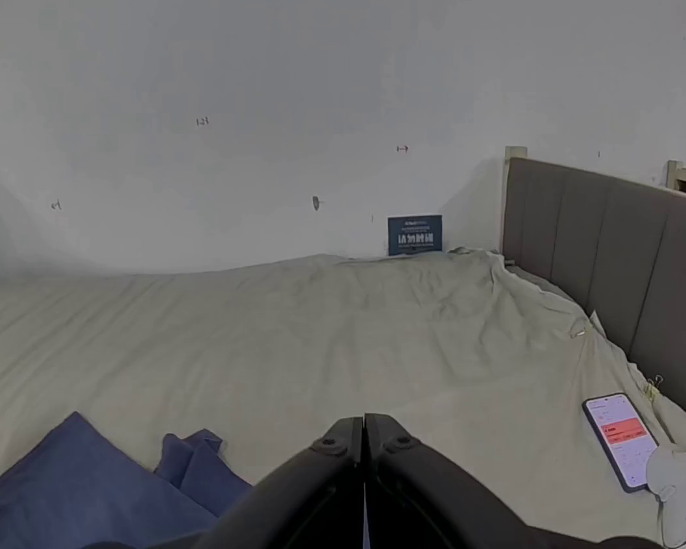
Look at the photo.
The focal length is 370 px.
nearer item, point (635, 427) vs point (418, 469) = Point (418, 469).
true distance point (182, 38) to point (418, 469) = 125 centimeters.
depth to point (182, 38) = 92 centimeters.
